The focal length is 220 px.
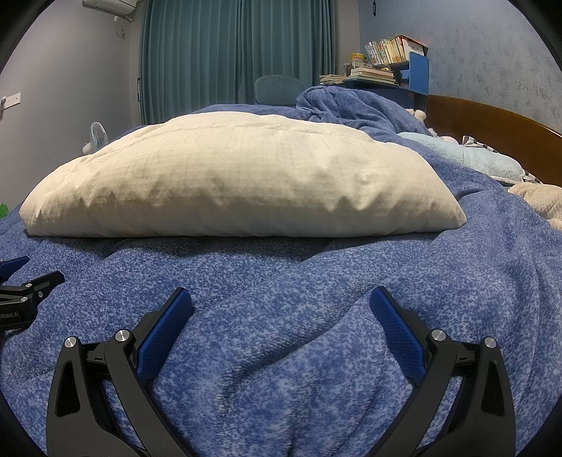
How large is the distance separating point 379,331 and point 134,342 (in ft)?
0.348

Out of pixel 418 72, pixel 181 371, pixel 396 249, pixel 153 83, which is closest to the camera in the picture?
pixel 181 371

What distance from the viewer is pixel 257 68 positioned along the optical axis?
1.845 meters

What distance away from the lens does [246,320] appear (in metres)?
0.092

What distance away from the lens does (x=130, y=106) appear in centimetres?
184.8

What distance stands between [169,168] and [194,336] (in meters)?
0.116

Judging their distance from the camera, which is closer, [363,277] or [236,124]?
[363,277]

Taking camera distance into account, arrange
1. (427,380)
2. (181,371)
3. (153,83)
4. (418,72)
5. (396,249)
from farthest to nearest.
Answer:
(153,83)
(418,72)
(396,249)
(181,371)
(427,380)

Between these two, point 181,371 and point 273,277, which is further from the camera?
point 273,277

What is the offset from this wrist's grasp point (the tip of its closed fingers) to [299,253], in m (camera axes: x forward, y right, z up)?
(0.031, 0.012, 0.019)

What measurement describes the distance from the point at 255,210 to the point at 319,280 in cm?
6.3

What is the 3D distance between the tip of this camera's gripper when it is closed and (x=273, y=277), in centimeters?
1.3

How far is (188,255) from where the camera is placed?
14.8 centimetres

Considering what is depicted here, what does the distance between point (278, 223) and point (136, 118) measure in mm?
2876

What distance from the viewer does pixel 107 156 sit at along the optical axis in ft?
0.537

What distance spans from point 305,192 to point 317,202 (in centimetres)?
1.0

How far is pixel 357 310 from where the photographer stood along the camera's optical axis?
0.336 ft

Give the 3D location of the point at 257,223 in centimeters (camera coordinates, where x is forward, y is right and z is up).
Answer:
(15.0, -1.7, 0.5)

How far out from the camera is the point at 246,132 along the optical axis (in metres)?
0.177

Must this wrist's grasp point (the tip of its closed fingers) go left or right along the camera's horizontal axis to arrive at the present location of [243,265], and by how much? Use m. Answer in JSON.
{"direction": "left", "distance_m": 0.027}

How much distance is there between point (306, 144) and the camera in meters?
0.173

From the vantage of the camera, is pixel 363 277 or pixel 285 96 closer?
pixel 363 277

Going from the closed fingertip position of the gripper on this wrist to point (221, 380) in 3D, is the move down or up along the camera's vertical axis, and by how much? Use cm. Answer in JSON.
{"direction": "down", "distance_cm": 2.1}

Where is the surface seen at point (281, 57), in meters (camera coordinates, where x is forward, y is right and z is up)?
(1.780, -0.002, 1.864)

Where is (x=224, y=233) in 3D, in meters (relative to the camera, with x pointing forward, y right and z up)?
(0.157, -0.042, -0.002)

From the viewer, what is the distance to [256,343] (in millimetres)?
80

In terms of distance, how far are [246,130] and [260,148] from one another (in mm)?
42
